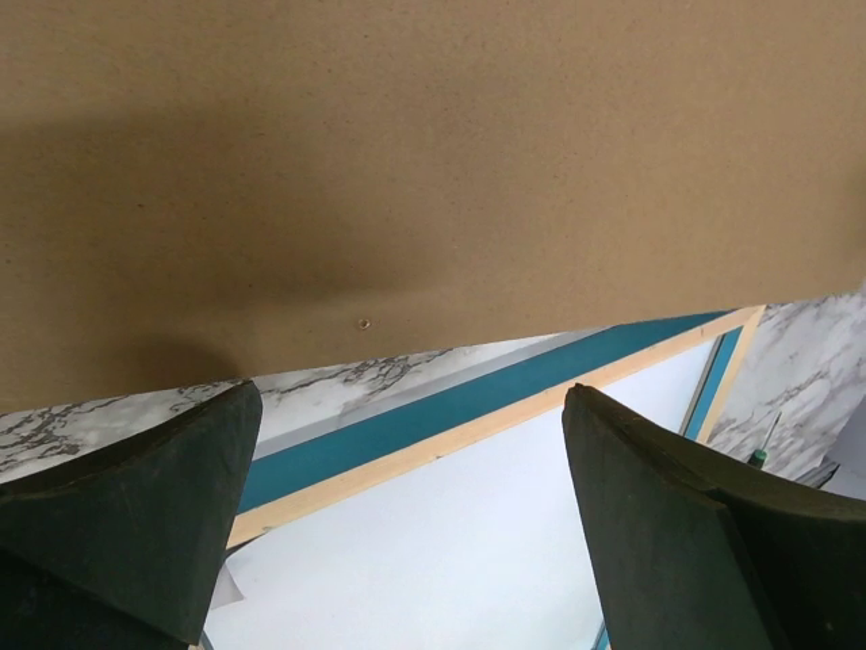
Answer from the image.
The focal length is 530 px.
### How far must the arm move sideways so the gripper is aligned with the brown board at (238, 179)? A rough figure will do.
left 0.04 m

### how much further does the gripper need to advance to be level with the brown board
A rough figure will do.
0.03 m

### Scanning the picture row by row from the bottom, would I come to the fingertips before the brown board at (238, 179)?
yes

